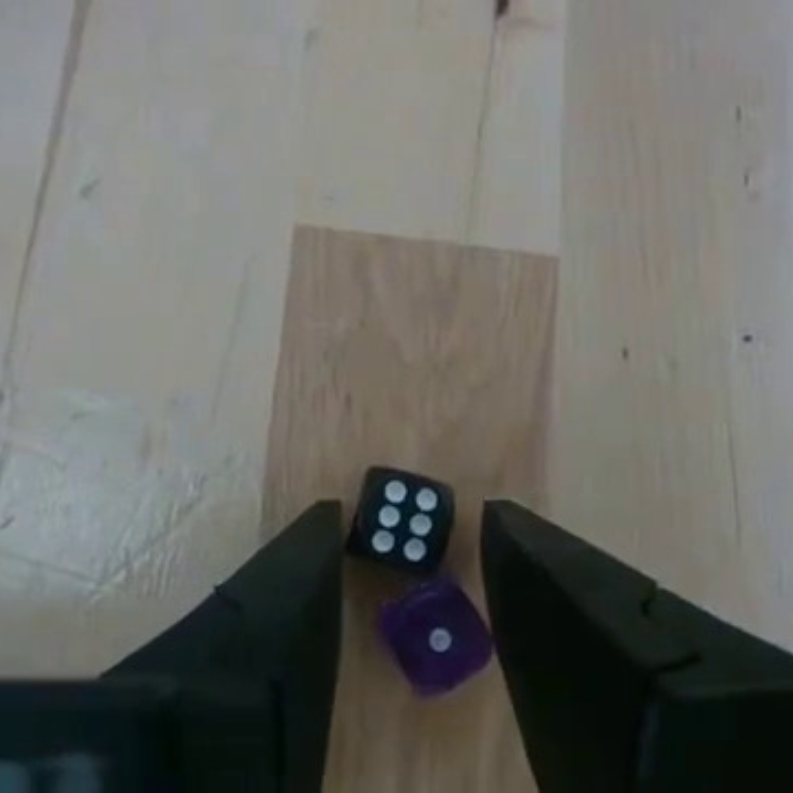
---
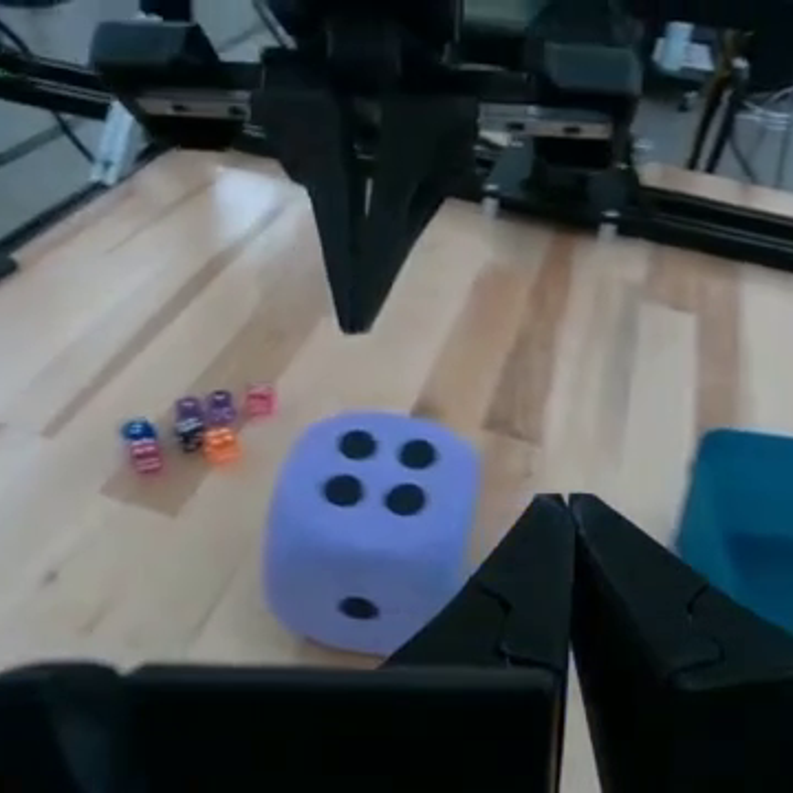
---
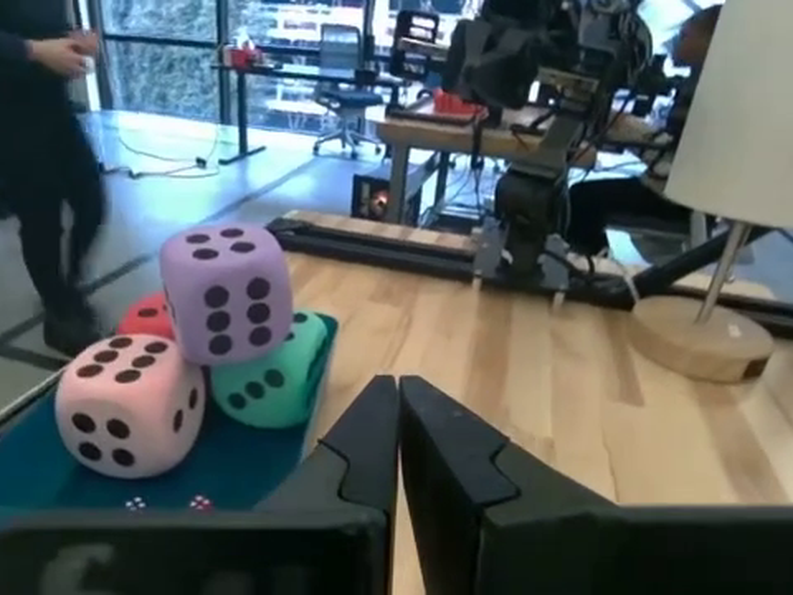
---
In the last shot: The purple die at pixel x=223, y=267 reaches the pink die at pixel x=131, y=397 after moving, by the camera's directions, 0.06 m left, 0.09 m down and 0.00 m forward.
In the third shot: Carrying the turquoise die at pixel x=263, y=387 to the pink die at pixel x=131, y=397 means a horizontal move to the left in the frame.
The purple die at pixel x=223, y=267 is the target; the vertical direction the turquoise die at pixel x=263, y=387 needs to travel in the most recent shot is up.
